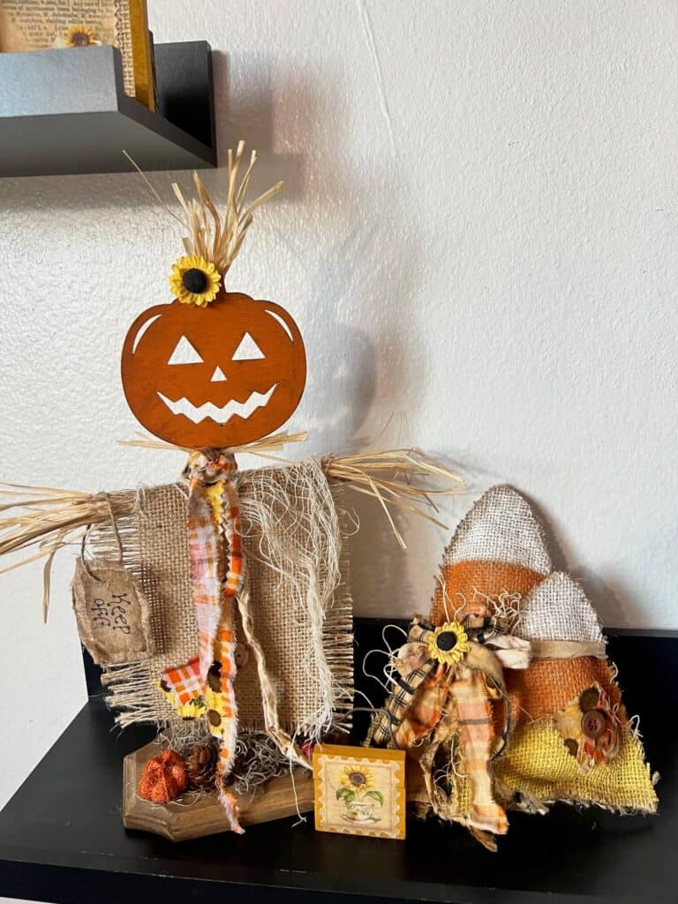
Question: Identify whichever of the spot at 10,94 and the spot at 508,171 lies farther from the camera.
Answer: spot at 508,171

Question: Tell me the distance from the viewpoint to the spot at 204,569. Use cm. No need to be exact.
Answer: 53

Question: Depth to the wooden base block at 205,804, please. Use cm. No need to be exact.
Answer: 54

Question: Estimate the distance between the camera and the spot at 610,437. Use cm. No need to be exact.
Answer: 60

